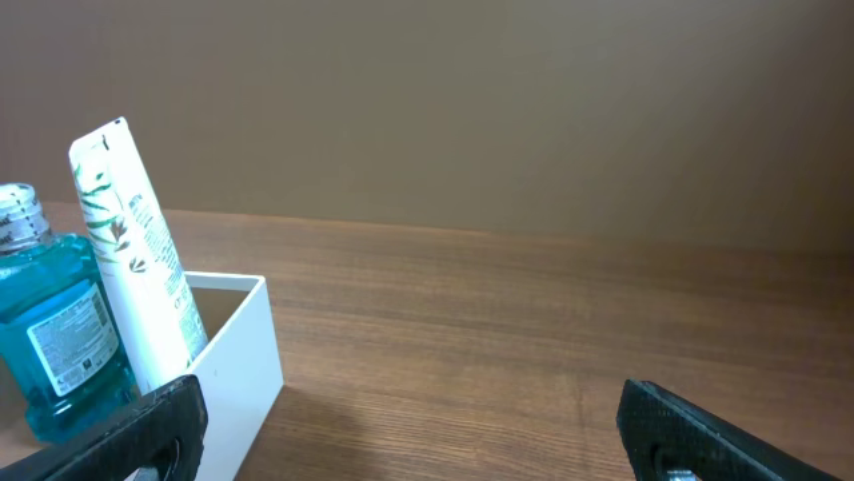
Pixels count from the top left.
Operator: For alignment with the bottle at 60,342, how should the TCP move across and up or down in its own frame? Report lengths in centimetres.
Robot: You'd move 23 cm to the left and 10 cm down.
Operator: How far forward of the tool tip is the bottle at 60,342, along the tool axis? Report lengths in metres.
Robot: 0.15 m.
